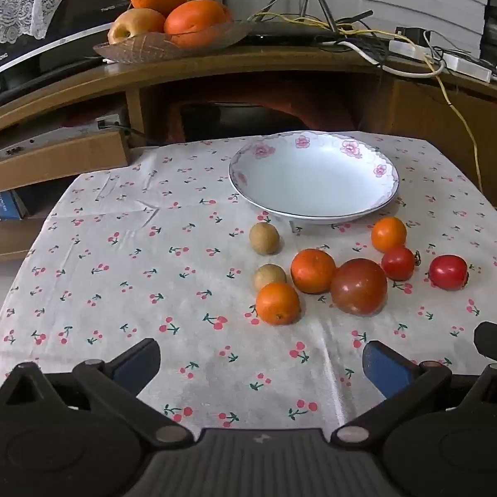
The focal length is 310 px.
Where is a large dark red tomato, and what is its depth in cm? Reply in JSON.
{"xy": [359, 286], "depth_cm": 20.7}
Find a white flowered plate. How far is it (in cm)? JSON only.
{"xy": [383, 177], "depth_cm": 31.4}
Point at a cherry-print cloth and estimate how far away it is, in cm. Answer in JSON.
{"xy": [159, 281], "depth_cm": 25.6}
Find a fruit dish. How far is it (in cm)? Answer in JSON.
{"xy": [172, 45], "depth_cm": 29.8}
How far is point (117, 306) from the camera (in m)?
0.237
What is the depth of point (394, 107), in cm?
42.5
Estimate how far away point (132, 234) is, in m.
0.298
